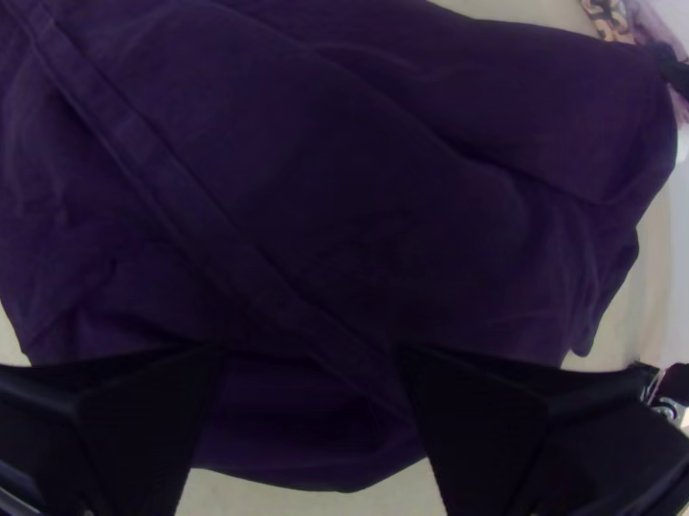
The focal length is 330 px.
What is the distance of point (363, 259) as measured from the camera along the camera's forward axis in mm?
129

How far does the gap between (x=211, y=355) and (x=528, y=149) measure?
6.56 inches

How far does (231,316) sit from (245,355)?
0.02 m

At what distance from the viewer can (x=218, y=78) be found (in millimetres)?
116

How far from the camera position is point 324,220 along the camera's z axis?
0.13 metres

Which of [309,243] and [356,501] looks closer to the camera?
[309,243]

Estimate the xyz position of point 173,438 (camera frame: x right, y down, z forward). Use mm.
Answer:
(-45, 49, 71)

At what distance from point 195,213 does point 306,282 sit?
1.98 inches

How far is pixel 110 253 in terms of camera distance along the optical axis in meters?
0.11

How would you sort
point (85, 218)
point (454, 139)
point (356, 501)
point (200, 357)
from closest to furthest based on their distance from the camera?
point (200, 357), point (85, 218), point (454, 139), point (356, 501)

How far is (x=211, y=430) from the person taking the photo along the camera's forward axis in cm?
12.0

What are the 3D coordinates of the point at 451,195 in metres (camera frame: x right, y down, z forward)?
(0.045, -0.026, 0.133)

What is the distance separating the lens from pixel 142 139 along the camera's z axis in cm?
10.9

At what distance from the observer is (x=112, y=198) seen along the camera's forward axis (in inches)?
4.37

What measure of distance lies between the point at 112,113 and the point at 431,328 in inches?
6.48

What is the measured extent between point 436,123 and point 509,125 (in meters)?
0.04

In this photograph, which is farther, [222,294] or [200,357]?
[222,294]

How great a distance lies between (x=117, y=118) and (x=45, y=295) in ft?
0.28

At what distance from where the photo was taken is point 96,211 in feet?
0.36

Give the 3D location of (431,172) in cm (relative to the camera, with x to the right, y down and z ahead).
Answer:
(3.7, -3.6, 13.2)

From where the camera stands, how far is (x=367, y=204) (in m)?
0.13

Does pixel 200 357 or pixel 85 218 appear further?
pixel 85 218

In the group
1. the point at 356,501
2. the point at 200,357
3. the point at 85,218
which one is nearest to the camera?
the point at 200,357
